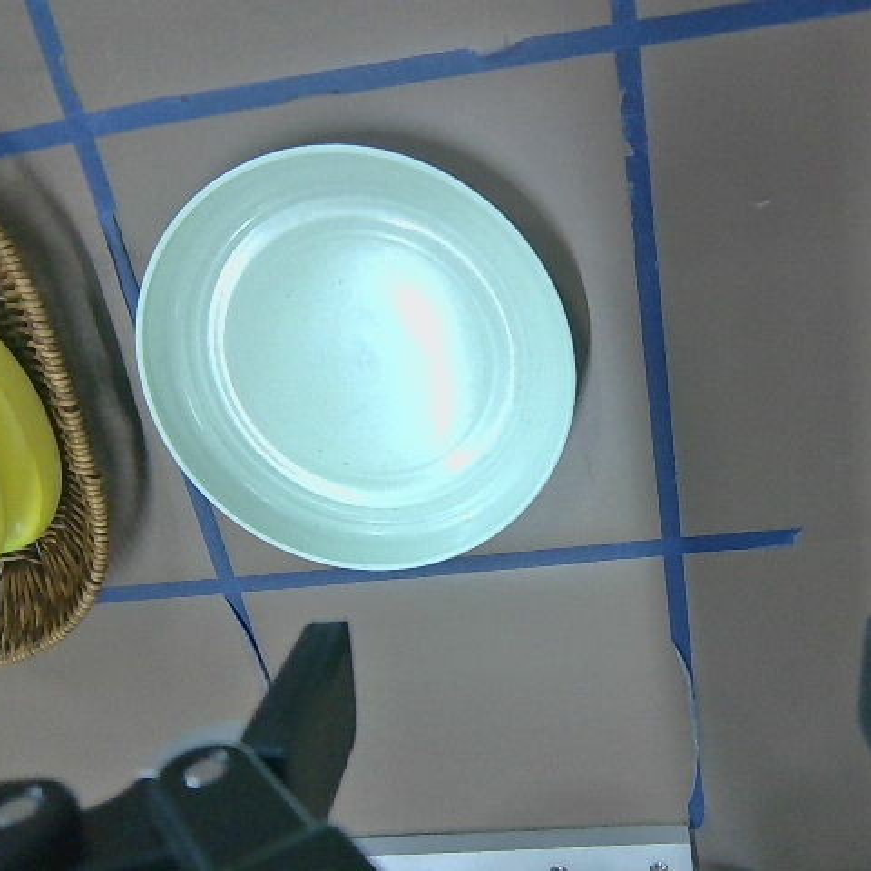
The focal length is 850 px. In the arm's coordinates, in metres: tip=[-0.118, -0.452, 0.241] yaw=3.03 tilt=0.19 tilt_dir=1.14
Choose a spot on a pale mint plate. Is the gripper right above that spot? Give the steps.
Pale mint plate: at (358, 352)
Going straight down, the gripper lands at: (611, 319)
Offset right in the picture ≈ -0.116 m
Offset up in the picture ≈ -0.014 m
Picture right, in the arm's axes = (cos(yaw), sin(yaw)) = (cos(3.03), sin(3.03)) = (-0.994, 0.111)
Picture up, in the arm's axes = (-sin(yaw), cos(yaw)) = (-0.111, -0.994)
Move = offset right · picture right + offset up · picture up = -0.116 · (-0.994, 0.111) + (-0.014) · (-0.111, -0.994) = (0.117, 0.001) m
Target = tip + move = (-0.118, -0.452) + (0.117, 0.001) = (-0.001, -0.451) m
Length of the move = √(0.117² + 0.001²) = 0.117 m
Lined up (within 0.02 m)? 0.117 ≥ 0.02, so no
